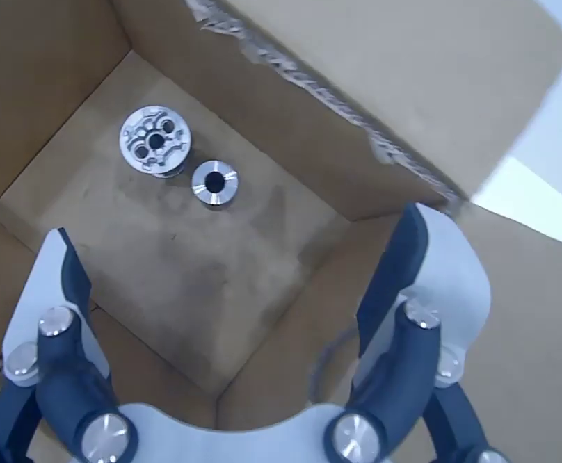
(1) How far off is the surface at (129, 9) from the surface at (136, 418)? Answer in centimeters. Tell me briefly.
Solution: It comes to 29.3 centimeters.
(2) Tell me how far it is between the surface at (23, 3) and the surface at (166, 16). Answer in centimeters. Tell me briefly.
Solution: The distance is about 9.5 centimeters.
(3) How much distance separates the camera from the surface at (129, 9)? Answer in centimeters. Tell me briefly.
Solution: 24.1 centimeters from the camera.
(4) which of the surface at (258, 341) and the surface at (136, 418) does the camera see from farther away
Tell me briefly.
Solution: It would be the surface at (258, 341).
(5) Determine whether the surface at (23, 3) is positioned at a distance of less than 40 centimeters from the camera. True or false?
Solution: true
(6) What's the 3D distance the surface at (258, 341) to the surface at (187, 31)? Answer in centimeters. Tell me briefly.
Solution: Just about 27.6 centimeters.
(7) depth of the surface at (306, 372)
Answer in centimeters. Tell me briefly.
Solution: It's roughly 22.8 centimeters from the lens.
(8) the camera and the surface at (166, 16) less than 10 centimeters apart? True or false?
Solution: false
